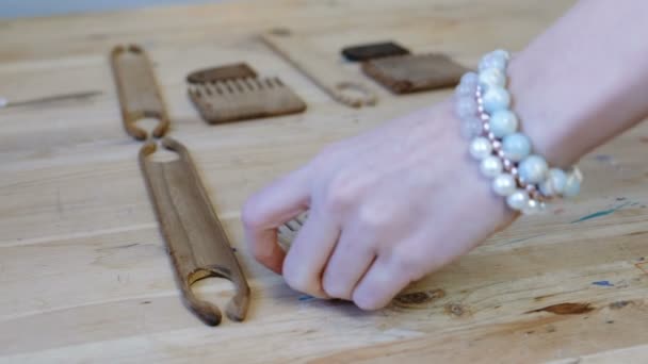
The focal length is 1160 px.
Give the depth of the white pearl bracelet at pixel (506,142) relative to the camera. Tell me briefly.
Close to 46.7 cm.
What is the true 3D distance from the white pearl bracelet at pixel (506,142) to point (600,275)? Answer in a sentence.
I'd say 10.9 cm.
In this picture, how far from the camera is point (586,135)? Tell me briefly.
Depth: 46.6 cm.
What's the depth of point (600,275) in this frame? Tell me briefly.
54.0 cm.
what depth is point (555,104) at
Tell me briefly.
Close to 46.5 cm.
Could you tell me how far apart point (555,104) and point (414,209) really are? Answer in a sentence.
The distance is about 7.1 cm.
Let me know whether point (414,209) is farther from the camera than 20 cm. True or false?
true
